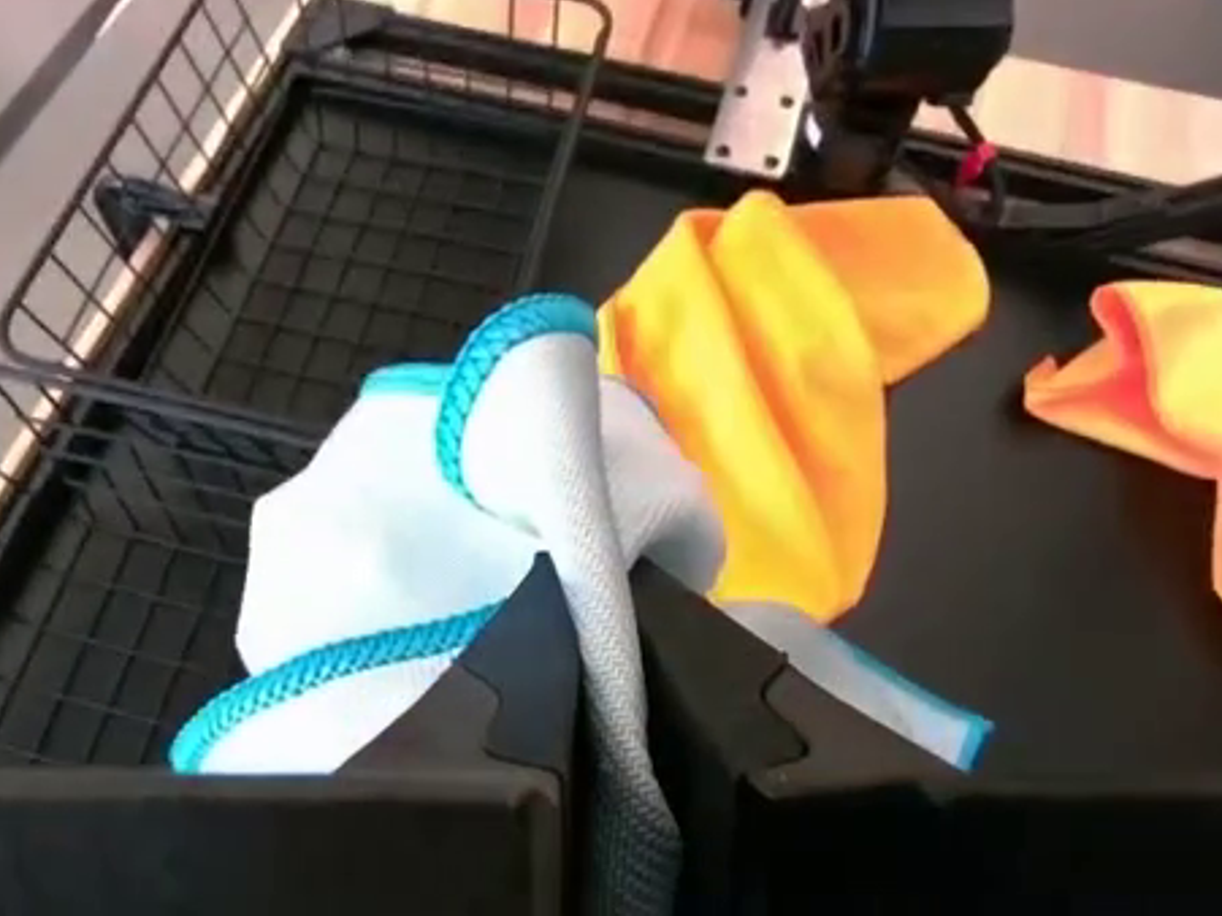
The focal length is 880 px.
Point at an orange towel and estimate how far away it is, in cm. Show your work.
Location: (787, 304)
Edges: (608, 304), (885, 427)
Apparent size = sqrt((885 - 608)^2 + (427 - 304)^2) = 303 px
Physical size ≈ 16.3 cm
Depth = focal length * physical size / apparent size = 880 * 16.3 / 303 = 47.3 cm
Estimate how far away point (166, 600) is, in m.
0.446
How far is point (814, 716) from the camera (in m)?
0.065
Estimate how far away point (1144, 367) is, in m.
0.460
